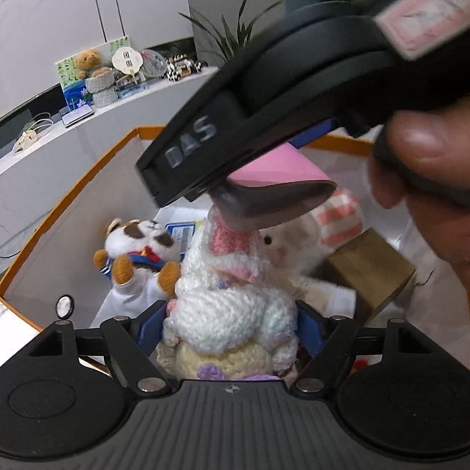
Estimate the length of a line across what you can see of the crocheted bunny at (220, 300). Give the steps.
True size ≈ 6.1 cm
Endpoints: (175, 286), (296, 325)
Apparent size = √((296 - 175)² + (325 - 286)²) = 127 px
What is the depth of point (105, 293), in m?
0.256
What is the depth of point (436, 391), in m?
0.045
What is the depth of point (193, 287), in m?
0.120
